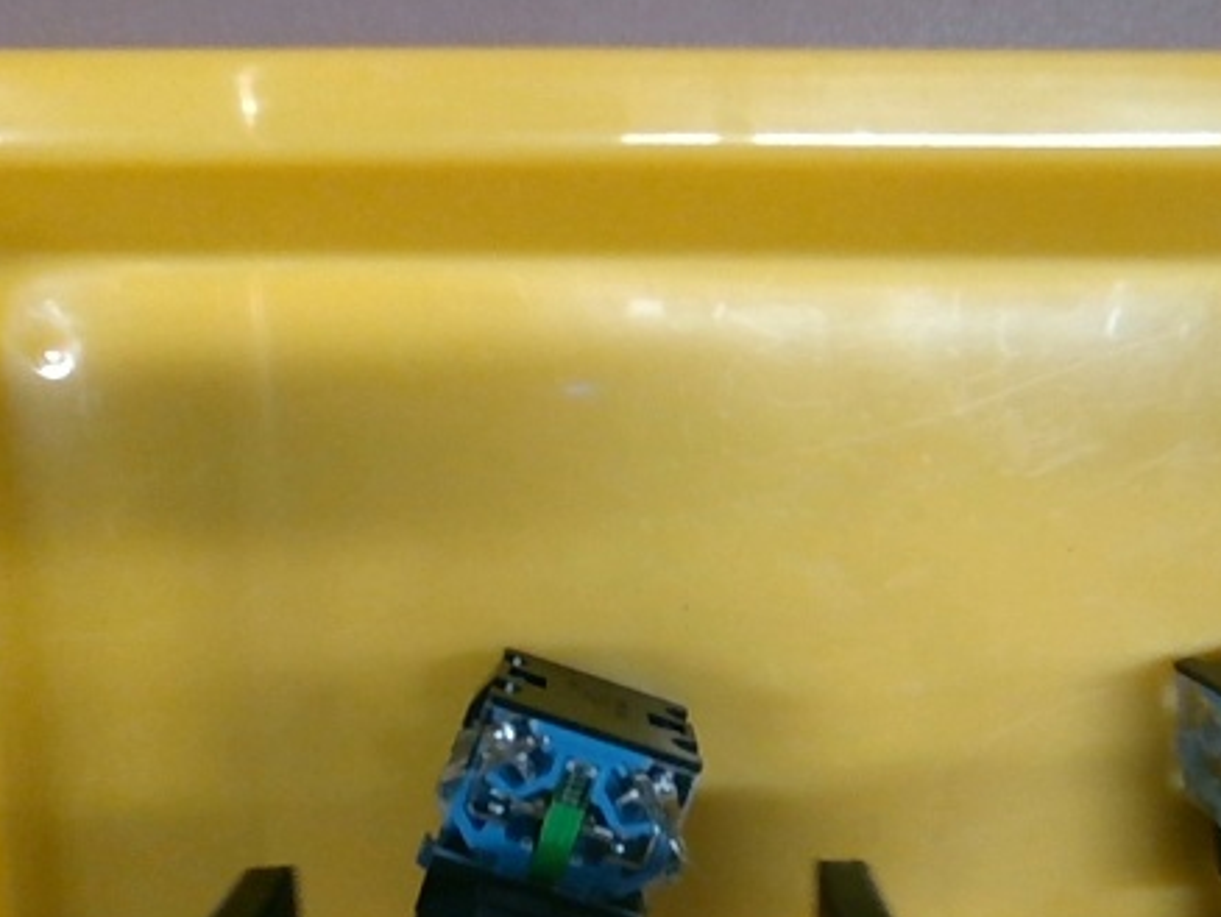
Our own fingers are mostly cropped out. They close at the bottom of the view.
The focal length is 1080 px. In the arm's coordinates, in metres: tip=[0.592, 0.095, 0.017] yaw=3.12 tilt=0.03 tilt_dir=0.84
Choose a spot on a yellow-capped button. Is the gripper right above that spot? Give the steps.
Yellow-capped button: pixel (567, 801)
Spot straight below the gripper: (557, 904)
Offset right in the image ~ 0.003 m
Offset up in the image ~ 0.021 m
Image right, in the arm's axes = (cos(yaw), sin(yaw)) = (cos(3.12), sin(3.12)) = (-1.000, 0.022)
Image up, in the arm's axes = (-sin(yaw), cos(yaw)) = (-0.022, -1.000)
Move = offset right * image right + offset up * image up = 0.003 * (-1.000, 0.022) + 0.021 * (-0.022, -1.000) = (-0.003, -0.021) m
New position = tip + move = (0.592, 0.095) + (-0.003, -0.021) = (0.589, 0.074) m
Length of the move = sqrt((-0.003)**2 + (-0.021)**2) = 0.021 m
Lined up (within 0.02 m)? 0.021 >= 0.02, so no
